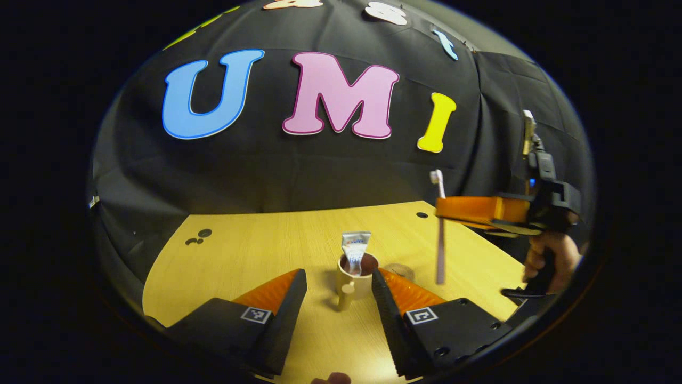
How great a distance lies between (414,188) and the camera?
71.9 cm

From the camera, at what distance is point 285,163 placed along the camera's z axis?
1.610 ft

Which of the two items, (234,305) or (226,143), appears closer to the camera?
(234,305)

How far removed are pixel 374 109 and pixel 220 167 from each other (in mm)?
518

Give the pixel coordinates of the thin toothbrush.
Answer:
[440,229]

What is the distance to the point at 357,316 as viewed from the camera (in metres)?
0.250

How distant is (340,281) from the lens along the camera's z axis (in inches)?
10.67

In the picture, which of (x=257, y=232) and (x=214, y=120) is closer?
(x=214, y=120)

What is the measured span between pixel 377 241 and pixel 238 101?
0.600 metres

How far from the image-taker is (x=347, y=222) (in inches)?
22.69

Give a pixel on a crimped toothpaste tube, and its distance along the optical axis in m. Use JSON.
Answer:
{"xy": [355, 249], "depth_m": 0.281}

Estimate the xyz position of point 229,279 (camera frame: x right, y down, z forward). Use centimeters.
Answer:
(-24.9, 21.3, 28.6)

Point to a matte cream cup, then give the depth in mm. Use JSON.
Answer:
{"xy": [355, 280], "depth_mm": 251}

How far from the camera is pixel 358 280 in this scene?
0.252 metres

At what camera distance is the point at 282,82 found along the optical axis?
0.339 meters

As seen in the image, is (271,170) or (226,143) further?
(271,170)

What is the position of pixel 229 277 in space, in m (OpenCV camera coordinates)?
(-0.252, 0.210, 0.291)

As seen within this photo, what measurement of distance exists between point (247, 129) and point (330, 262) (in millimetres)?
457

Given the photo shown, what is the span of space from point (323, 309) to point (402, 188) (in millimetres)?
598

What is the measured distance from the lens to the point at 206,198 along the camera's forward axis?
0.461 m

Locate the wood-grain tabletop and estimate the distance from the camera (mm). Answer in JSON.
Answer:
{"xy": [256, 256], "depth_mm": 377}
